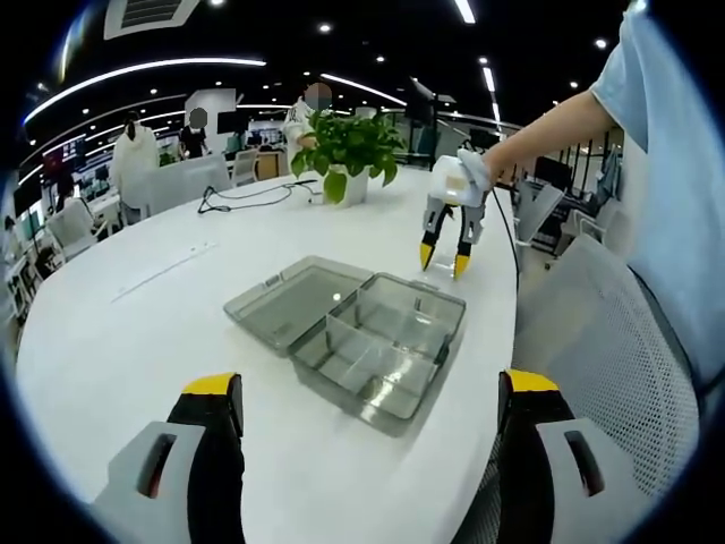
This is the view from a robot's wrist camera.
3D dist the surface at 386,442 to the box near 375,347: 8.8 cm
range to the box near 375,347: 20.9 cm
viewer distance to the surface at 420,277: 38.8 cm
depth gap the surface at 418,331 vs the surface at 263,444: 10.7 cm
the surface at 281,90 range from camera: 416.7 cm
